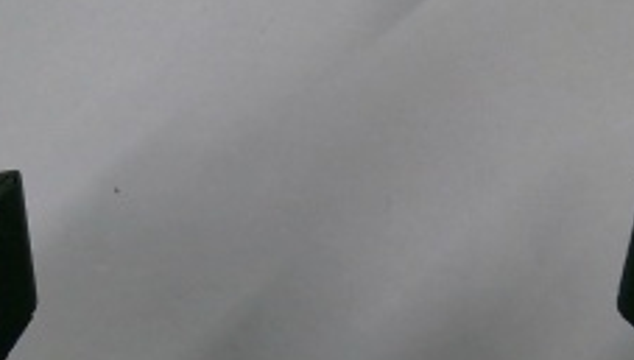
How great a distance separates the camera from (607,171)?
138 millimetres

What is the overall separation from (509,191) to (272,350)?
63mm

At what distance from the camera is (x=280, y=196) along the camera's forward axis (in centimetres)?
14.0

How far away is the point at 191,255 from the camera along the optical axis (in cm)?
13.6

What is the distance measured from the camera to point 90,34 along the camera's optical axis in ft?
0.520

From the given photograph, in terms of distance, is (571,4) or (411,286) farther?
(571,4)

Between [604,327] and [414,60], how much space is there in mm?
73

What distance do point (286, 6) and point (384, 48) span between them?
2.8 cm

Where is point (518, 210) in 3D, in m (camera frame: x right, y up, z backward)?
(0.044, -0.007, -0.136)

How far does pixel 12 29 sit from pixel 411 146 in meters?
0.111

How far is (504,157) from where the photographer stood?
14.1cm

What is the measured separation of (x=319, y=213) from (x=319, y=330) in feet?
0.086

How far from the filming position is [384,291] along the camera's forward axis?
5.18 inches

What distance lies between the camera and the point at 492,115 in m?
0.144

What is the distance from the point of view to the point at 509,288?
13.1 cm

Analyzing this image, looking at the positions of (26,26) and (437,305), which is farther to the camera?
(26,26)

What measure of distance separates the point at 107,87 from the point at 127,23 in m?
0.019

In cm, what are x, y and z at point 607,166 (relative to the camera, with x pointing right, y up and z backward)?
(6.5, 0.3, -13.9)

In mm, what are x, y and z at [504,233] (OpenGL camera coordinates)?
(41, -12, -135)

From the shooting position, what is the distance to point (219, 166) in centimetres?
14.4
